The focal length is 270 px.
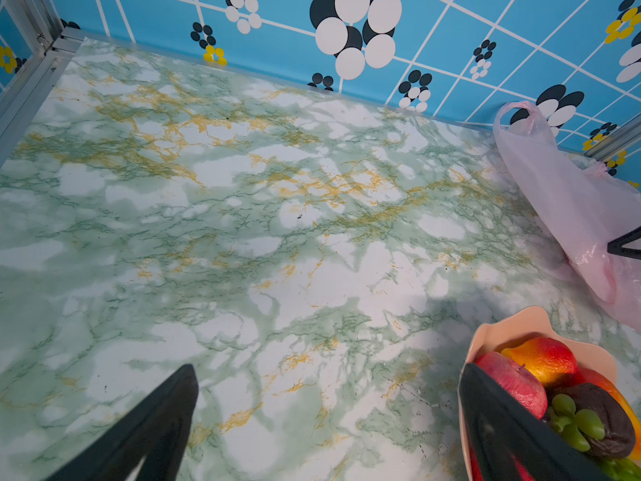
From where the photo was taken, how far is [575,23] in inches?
17.16

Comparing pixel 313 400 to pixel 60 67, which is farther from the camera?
pixel 60 67

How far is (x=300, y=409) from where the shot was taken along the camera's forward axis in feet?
0.887

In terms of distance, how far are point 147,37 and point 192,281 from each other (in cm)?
40.4

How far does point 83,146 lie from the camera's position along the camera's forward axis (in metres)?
0.319

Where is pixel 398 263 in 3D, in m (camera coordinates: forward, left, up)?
(0.370, -0.108, -0.028)

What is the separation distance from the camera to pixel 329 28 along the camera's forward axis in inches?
16.94

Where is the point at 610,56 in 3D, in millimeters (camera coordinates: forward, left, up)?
(486, -566, 336)

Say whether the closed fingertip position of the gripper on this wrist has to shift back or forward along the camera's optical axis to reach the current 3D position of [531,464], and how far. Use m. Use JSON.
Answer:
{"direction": "back", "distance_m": 0.032}

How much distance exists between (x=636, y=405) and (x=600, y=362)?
0.511 ft

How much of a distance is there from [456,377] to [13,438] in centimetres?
40.5

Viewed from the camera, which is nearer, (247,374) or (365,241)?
(247,374)

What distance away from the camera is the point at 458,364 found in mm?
333

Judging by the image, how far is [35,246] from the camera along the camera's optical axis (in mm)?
267

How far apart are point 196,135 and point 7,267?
225 millimetres

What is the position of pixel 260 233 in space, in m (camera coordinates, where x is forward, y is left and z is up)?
(0.334, 0.073, 0.010)

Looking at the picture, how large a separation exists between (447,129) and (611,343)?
1.407ft

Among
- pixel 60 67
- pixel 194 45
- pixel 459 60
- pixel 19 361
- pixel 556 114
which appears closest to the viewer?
pixel 19 361

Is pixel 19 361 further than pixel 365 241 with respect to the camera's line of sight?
No

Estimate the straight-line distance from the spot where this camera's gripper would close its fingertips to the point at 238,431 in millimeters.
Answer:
205

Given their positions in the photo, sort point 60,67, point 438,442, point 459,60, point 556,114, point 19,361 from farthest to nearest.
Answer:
point 556,114 → point 459,60 → point 60,67 → point 438,442 → point 19,361

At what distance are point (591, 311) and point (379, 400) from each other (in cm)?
40.5

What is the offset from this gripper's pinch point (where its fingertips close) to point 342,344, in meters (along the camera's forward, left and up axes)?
(0.208, -0.024, -0.062)

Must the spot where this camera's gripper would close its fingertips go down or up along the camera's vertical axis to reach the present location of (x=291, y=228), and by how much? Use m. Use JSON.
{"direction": "up", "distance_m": 0.061}

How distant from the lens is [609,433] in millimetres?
244

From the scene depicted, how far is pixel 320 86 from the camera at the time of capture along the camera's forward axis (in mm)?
513

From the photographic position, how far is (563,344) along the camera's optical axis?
0.303 metres
